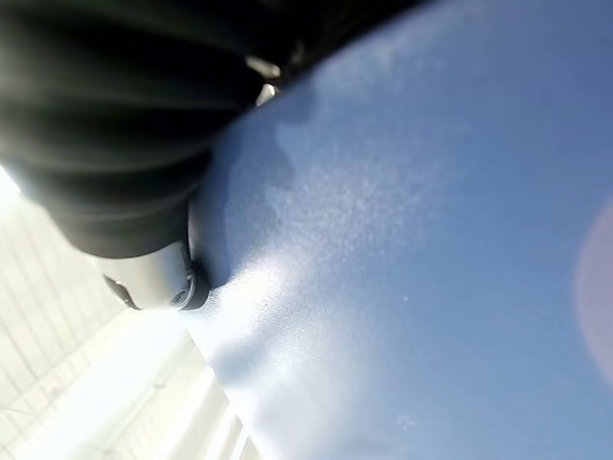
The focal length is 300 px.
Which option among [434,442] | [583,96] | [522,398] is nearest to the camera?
[583,96]

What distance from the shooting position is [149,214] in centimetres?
7.7

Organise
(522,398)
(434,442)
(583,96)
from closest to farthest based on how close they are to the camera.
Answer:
(583,96), (522,398), (434,442)

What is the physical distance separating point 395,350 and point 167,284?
78 mm

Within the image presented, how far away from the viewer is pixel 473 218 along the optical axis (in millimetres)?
69

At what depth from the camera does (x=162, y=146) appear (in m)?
0.064

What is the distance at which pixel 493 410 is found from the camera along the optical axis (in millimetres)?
90

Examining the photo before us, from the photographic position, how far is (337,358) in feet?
0.365

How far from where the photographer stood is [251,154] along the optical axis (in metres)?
0.081

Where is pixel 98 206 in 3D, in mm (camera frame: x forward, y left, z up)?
(71, 44, 9)

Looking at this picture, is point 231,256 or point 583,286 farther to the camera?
point 231,256

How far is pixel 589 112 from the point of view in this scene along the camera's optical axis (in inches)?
2.03

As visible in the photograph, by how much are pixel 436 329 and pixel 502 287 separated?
0.073ft

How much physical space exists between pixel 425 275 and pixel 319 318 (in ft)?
0.129

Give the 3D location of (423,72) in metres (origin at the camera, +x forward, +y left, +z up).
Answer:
(0.061, -0.027, 0.034)

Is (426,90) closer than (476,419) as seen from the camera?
Yes

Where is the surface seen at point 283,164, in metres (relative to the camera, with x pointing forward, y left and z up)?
(0.078, 0.002, 0.021)

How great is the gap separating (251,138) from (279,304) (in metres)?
0.054

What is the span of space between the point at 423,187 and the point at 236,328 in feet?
0.272

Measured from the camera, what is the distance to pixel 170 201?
3.02 inches

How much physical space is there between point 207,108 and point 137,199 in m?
0.026

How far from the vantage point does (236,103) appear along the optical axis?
7.2cm

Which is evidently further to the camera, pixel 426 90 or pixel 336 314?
pixel 336 314
